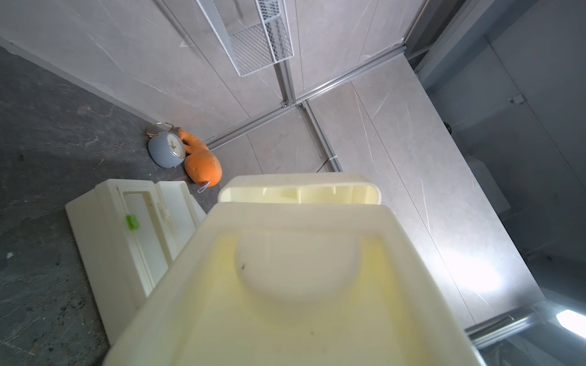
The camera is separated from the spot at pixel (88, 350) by 26.1 cm.
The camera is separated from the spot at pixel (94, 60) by 40.2 cm.
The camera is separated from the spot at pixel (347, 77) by 88.4 cm.
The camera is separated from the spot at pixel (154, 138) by 52.1 cm.
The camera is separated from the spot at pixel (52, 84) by 34.5 cm.
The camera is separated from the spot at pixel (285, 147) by 90.6 cm.
